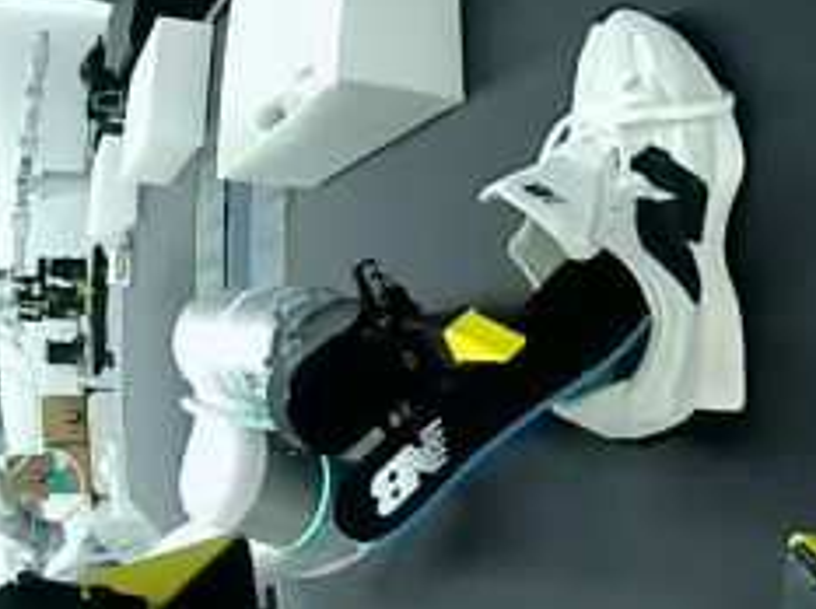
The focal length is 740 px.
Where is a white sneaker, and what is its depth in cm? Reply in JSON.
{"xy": [635, 180], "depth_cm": 43.4}
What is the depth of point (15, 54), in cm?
384.5
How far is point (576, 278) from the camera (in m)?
0.44
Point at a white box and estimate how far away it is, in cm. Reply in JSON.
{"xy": [341, 57], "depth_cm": 62.2}
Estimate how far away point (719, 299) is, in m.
0.45
